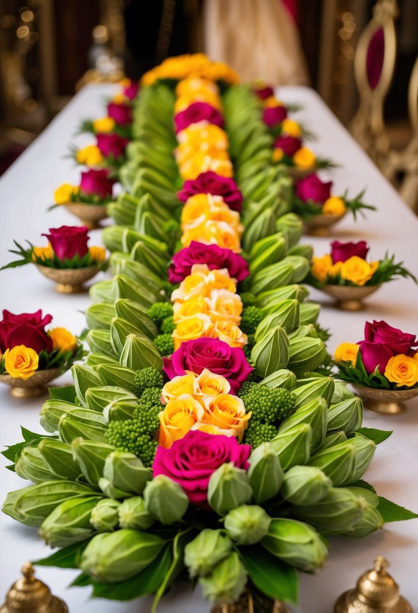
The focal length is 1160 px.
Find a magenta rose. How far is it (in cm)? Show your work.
Location: (199, 462)
Edge pixels: (154, 476), (250, 446)
Apparent size = sqrt((250 - 154)^2 + (476 - 446)^2) = 101 px
True size: about 9.1 cm
Distance from the camera = focal length * true size / apparent size = 1160 * 9.1 / 101 = 104.5 cm
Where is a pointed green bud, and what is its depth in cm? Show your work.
Location: (119, 555)
Edge pixels: (79, 566), (165, 542)
Apparent size = sqrt((165 - 79)^2 + (566 - 542)^2) = 89 px
True size: about 7.5 cm
Distance from the camera = focal length * true size / apparent size = 1160 * 7.5 / 89 = 97.8 cm
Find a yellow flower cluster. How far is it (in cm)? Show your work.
Location: (191, 69)
Edge pixels: (142, 76), (232, 69)
Apparent size = sqrt((232 - 142)^2 + (76 - 69)^2) = 90 px
True size: about 26.3 cm
Distance from the camera = focal length * true size / apparent size = 1160 * 26.3 / 90 = 339.0 cm
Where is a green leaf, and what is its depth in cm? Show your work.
Location: (270, 574)
Edge pixels: (241, 548), (297, 598)
Apparent size = sqrt((297 - 241)^2 + (598 - 548)^2) = 75 px
True size: about 6.4 cm
Distance from the camera = focal length * true size / apparent size = 1160 * 6.4 / 75 = 99.0 cm
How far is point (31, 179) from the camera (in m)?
2.423
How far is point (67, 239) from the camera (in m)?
1.708
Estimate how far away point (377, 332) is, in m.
1.359
